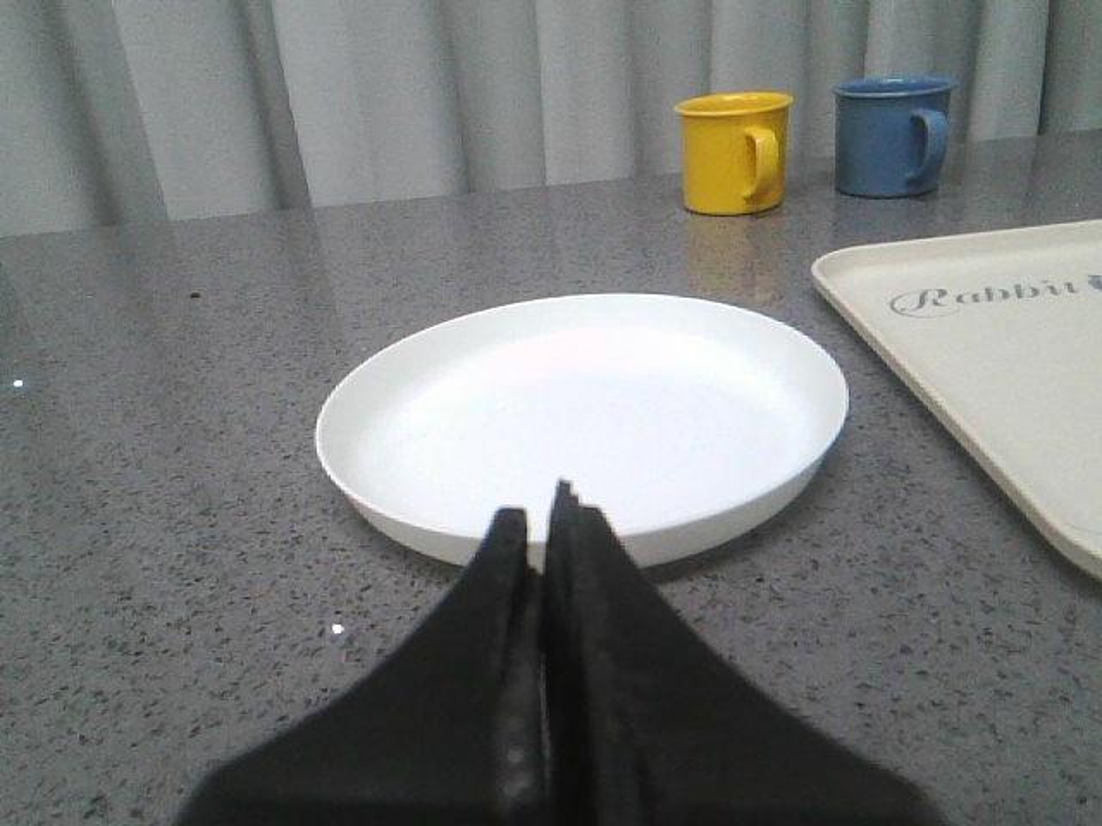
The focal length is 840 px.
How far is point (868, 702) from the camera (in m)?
0.190
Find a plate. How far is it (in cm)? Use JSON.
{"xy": [586, 424], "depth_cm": 31.7}
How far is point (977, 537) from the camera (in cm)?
23.7
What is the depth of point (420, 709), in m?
0.066
